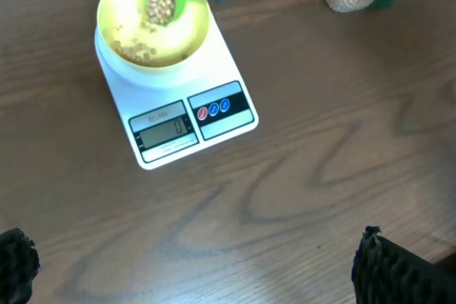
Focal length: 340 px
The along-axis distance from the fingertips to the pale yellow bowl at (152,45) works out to 12.5 inches.
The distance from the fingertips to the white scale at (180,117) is 12.1 inches.
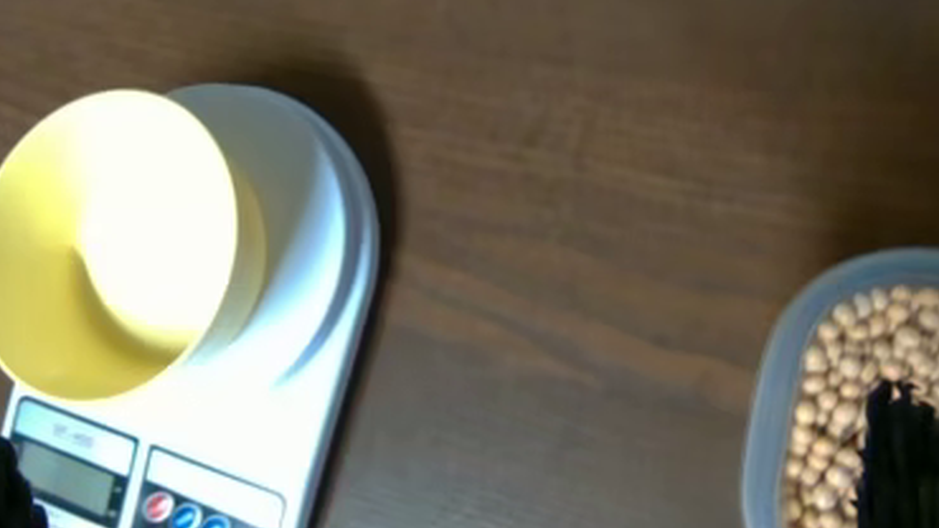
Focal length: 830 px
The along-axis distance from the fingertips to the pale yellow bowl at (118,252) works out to 9.2 inches.
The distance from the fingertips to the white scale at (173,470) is 11.0 inches.
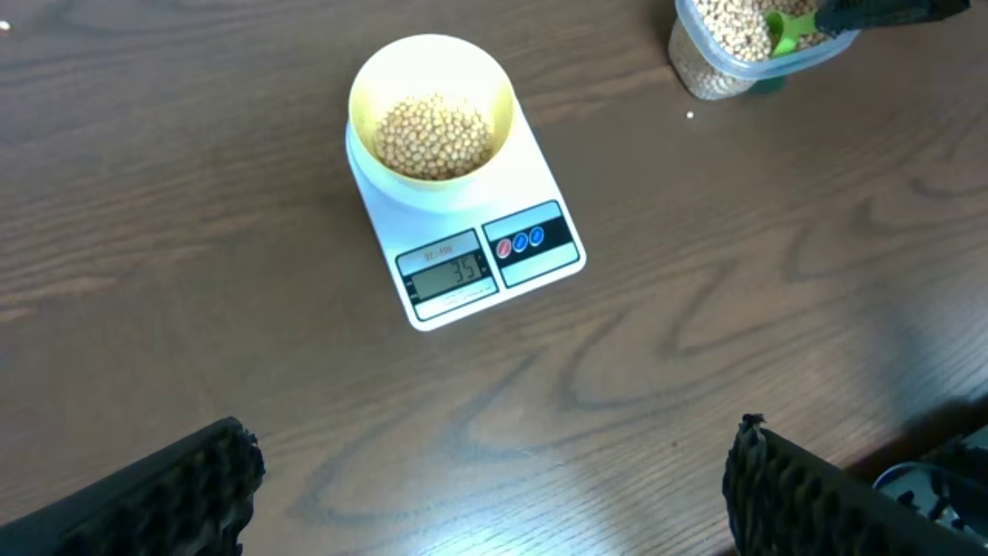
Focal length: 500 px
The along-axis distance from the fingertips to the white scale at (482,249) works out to 11.8 inches.
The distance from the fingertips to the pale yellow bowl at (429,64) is 13.8 inches.
